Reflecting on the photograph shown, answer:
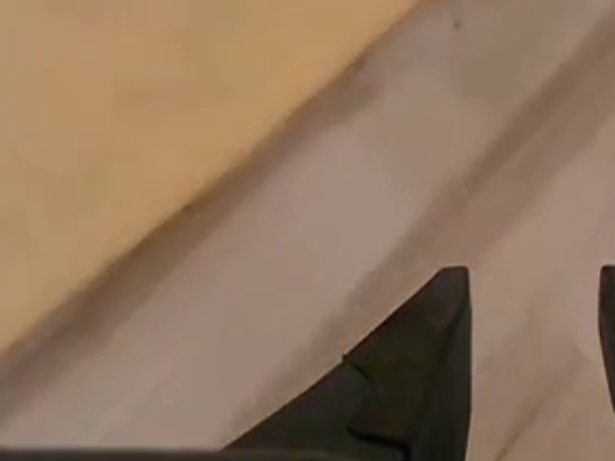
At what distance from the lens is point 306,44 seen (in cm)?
19.9

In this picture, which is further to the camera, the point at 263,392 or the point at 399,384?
the point at 263,392

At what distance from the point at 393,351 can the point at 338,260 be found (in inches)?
5.28

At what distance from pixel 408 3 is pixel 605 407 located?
158 millimetres

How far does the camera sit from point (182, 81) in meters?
0.192

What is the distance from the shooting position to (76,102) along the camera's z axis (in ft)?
0.612

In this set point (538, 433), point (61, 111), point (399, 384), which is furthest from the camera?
point (538, 433)

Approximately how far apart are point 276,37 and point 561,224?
0.113 meters

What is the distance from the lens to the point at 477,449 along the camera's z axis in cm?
22.9

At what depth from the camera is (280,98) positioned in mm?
199

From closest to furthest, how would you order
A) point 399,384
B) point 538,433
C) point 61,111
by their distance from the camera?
point 399,384 < point 61,111 < point 538,433

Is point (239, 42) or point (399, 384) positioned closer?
point (399, 384)

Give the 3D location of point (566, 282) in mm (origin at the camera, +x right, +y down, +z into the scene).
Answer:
(89, 18, 233)

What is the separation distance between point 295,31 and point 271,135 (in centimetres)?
3.0

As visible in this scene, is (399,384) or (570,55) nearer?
(399,384)

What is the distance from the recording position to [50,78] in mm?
184

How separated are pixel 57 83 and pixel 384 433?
0.151 meters

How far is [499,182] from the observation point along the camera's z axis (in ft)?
0.725

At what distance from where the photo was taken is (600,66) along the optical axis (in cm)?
22.6

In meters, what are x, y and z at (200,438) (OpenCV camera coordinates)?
(-0.027, 0.056, 0.204)

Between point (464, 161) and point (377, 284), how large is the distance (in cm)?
4.7

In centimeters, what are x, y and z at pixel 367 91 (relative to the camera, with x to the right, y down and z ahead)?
(1.8, -4.1, 20.6)

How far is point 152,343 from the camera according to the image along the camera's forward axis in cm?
19.8
